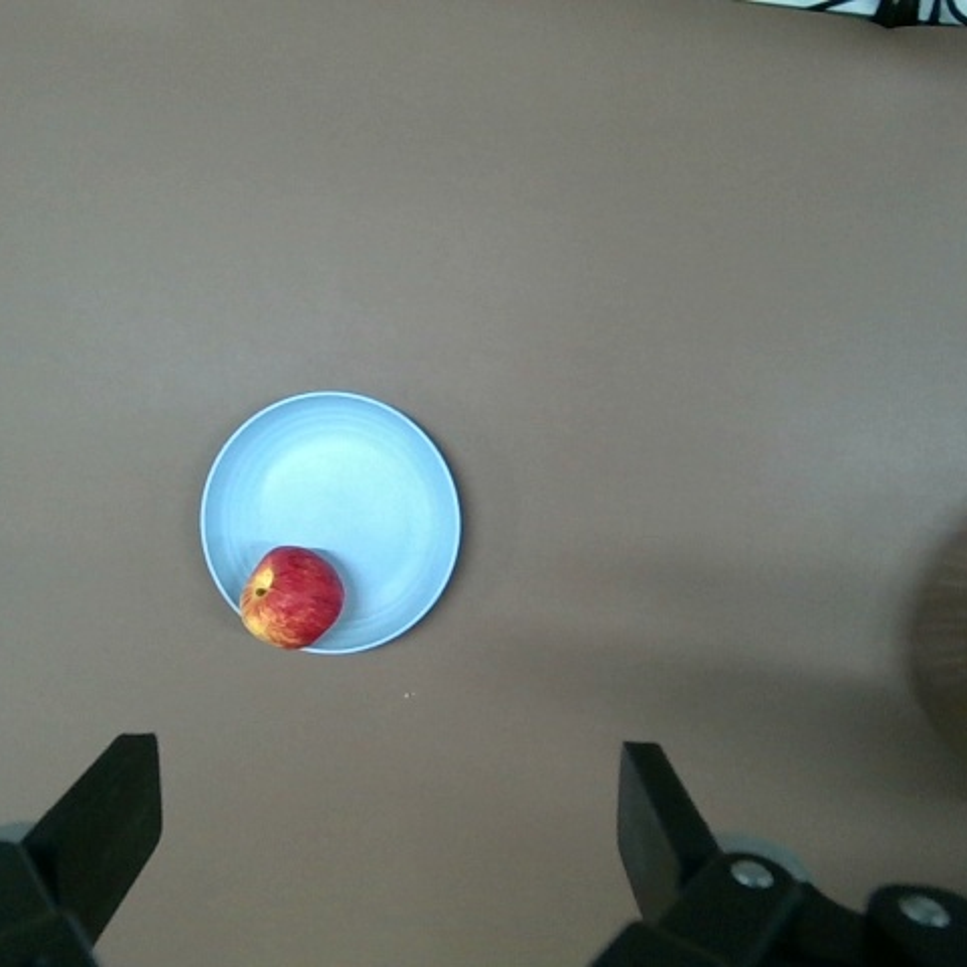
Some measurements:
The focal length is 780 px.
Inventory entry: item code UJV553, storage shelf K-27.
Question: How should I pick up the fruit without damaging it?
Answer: Grip it gently around its sides so it doesn't bruise or roll away.

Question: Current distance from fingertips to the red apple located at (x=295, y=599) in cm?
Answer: Distance is 40.6 centimetres.

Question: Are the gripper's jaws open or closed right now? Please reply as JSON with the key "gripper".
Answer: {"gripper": "open"}

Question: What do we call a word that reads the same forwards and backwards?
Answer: A word that reads the same in both directions is called a palindrome.

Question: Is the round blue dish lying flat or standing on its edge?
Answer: Lying flat

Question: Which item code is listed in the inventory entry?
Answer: The item code listed is UJV553.

